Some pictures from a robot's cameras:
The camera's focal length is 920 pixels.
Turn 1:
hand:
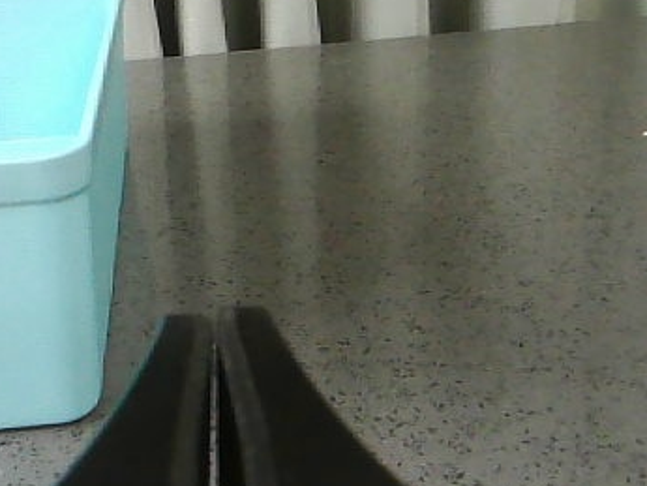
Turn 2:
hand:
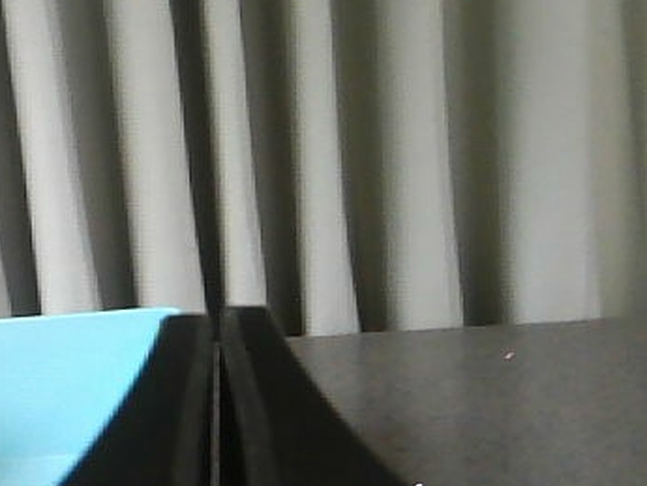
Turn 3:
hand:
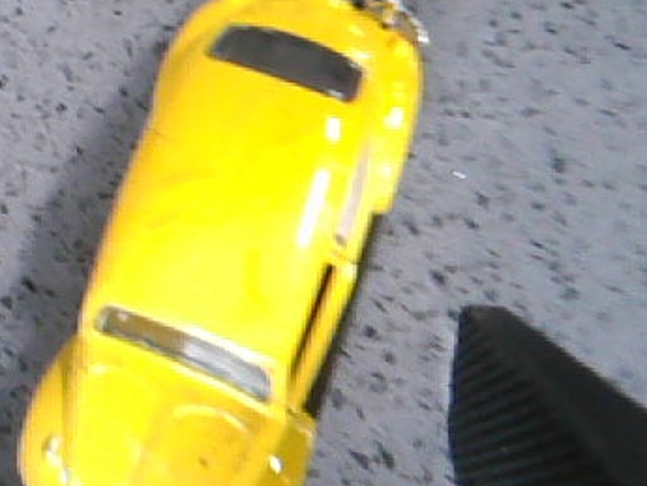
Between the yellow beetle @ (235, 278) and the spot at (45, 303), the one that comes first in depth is the yellow beetle @ (235, 278).
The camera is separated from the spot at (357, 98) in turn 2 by 809 millimeters.
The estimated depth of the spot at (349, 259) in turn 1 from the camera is 415 millimeters.
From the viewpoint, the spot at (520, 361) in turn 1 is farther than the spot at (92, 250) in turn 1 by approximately 54 millimeters.
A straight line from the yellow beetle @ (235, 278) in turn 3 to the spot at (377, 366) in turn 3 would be 45 millimeters long.
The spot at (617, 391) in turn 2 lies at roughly 723 millimeters from the camera.
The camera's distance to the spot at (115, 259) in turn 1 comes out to 421 millimeters.
